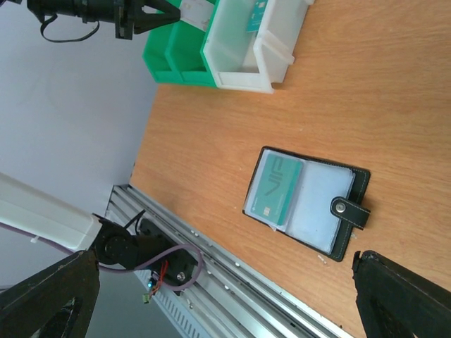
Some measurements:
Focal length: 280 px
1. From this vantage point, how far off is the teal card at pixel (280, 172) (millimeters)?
It's about 366 millimeters away.
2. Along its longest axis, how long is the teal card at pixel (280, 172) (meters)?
Probably 0.09 meters.
